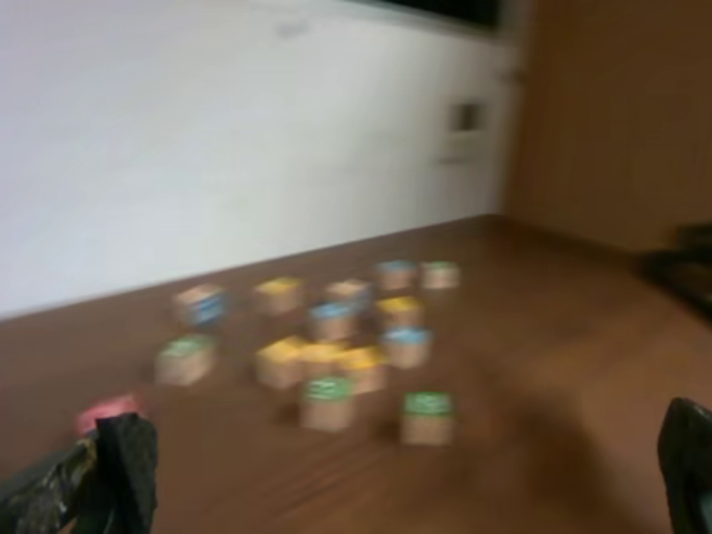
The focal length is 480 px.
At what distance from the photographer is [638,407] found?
0.460 metres

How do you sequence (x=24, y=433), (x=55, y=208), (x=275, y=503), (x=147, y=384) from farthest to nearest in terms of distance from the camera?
(x=55, y=208) > (x=147, y=384) > (x=24, y=433) > (x=275, y=503)

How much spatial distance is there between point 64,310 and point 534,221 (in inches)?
36.65

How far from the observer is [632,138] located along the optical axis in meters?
0.910

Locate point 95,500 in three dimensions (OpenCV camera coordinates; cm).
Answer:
(-4.1, 3.7, 7.9)

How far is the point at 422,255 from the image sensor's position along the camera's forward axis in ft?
2.765

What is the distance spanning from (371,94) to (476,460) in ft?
1.998

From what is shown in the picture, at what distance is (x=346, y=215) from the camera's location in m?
0.849

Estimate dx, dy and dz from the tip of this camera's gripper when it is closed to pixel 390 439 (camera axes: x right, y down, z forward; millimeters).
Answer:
(24, 112, 309)

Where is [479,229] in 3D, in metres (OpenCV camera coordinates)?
(0.269, -0.082, 1.025)

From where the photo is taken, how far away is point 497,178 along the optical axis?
3.707 feet

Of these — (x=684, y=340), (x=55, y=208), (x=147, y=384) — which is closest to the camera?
(x=147, y=384)

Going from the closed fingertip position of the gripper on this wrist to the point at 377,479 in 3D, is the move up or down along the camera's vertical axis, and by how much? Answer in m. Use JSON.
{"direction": "down", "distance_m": 0.127}

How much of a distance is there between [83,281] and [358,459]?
42.0cm

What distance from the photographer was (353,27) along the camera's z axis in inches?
28.79

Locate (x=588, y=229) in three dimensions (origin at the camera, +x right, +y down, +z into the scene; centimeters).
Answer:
(50.6, -8.3, 101.2)

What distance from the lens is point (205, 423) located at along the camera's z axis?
414mm

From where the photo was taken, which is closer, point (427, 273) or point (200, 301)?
point (200, 301)

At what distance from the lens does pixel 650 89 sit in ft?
2.850

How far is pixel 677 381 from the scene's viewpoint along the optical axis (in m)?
0.507

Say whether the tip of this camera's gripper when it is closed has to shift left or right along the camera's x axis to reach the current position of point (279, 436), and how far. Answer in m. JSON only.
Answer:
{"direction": "left", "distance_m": 0.068}

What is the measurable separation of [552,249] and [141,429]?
3.082 feet

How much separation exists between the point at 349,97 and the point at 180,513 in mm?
628

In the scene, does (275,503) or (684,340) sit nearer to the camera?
(275,503)

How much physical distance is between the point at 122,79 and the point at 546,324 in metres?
0.592

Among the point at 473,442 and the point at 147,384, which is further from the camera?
the point at 147,384

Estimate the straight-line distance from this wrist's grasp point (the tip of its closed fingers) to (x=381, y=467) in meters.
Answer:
0.304
